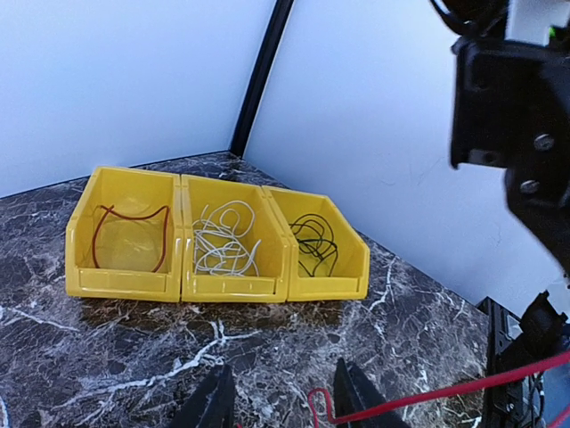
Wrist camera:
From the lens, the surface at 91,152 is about 47.7 cm away.
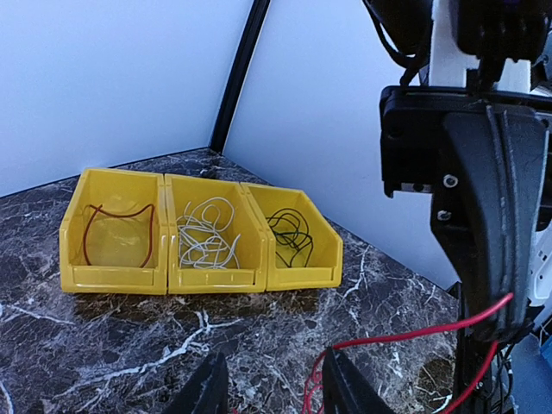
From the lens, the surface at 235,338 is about 31.4 cm away.
